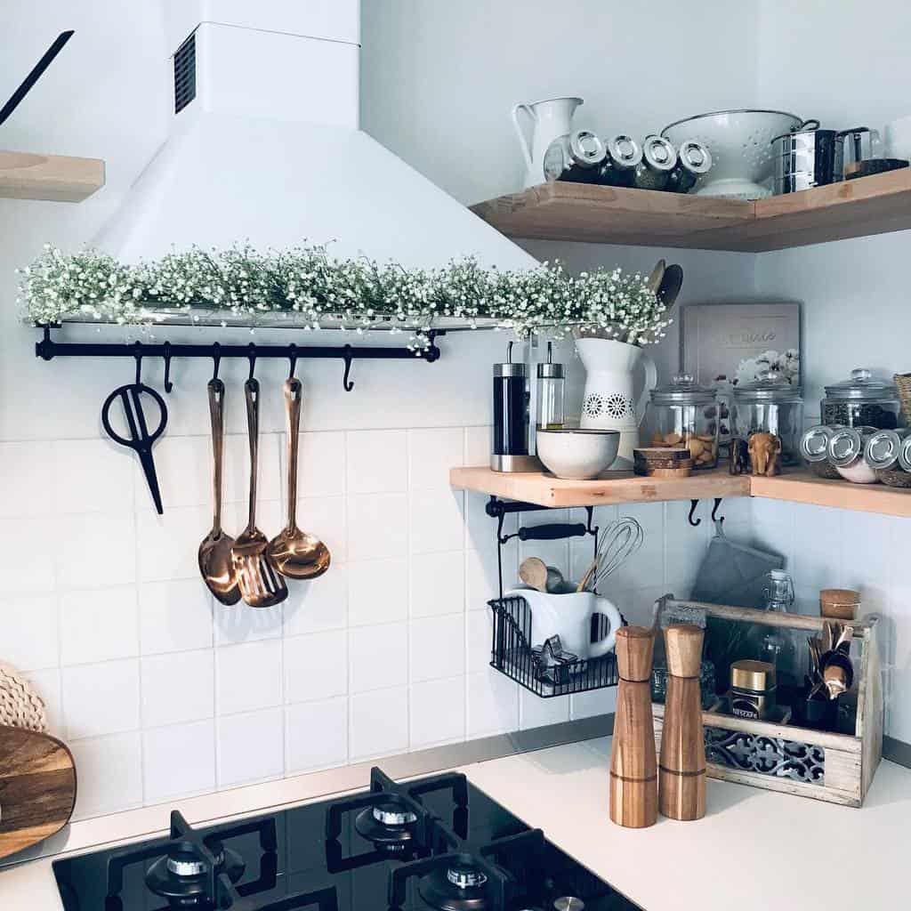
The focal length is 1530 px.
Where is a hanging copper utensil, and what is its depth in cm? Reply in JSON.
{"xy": [251, 536], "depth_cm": 202.2}
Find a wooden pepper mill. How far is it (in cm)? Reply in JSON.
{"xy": [634, 733], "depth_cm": 198.2}
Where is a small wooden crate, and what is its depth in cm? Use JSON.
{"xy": [793, 743], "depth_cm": 208.1}
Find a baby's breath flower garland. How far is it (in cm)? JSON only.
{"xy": [338, 292], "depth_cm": 176.5}
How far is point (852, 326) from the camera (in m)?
2.258
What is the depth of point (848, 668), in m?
2.093
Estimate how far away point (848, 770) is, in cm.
203.6
